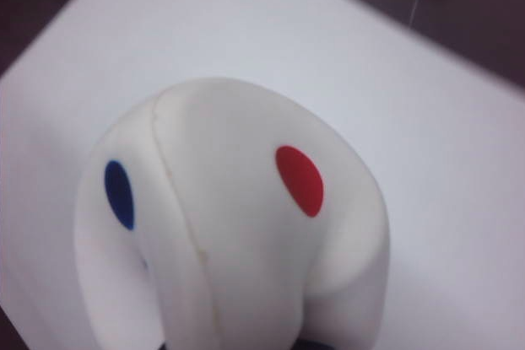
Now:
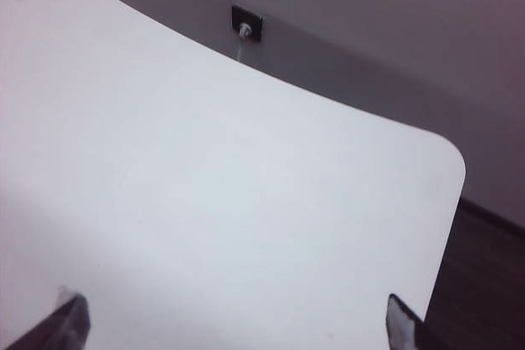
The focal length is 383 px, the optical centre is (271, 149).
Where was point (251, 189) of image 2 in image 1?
[431, 266]
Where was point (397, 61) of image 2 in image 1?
out of view
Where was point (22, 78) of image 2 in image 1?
[152, 57]
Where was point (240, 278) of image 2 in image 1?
out of view
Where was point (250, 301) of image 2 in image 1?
out of view
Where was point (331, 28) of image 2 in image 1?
out of view
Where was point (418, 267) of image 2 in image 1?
out of view
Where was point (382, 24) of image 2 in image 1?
out of view
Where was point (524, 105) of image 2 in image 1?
out of view
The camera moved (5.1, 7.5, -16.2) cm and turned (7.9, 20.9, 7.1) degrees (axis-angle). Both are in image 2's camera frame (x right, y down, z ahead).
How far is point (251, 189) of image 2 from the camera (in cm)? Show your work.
Match in image 1: (431, 266)
Lens distortion: small
Without the rotation = (431, 266) rotated by (-7.9, -20.9, -7.1) degrees = (302, 302)
Parallax in y = 302 - 189 = 113 px
Pixels from centre = 302 - 149 = 153 px
Depth = (focal length · move down - pixels from centre · move ahead) / parallax = (383 · 7.5 - 153 · (-16.2)) / 113 = (2872.5 - (-2478.6)) / 113 = 5351.1 / 113 = 47.4 cm
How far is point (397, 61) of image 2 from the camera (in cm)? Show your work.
Match in image 1: out of view, so can't triangulate
Depth by eye ≈ 83.9 cm
